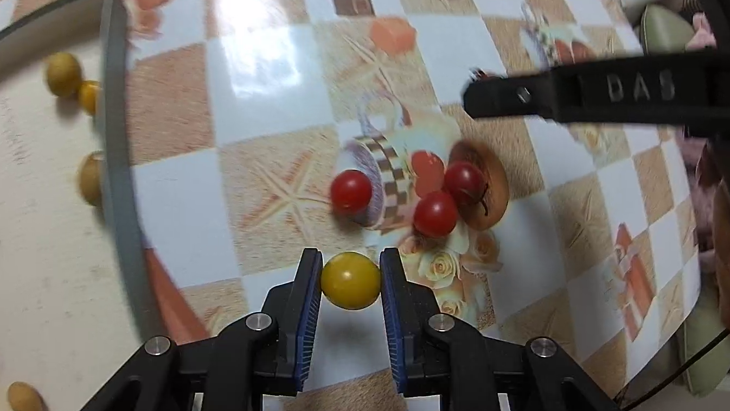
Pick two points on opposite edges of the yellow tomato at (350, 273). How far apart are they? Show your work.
Real size ~ 2.0 cm
Edges: (350, 251), (350, 310)
Size in the image = 310 - 251 = 59 px
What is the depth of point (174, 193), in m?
0.151
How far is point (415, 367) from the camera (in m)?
0.067
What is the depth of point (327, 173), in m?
0.169
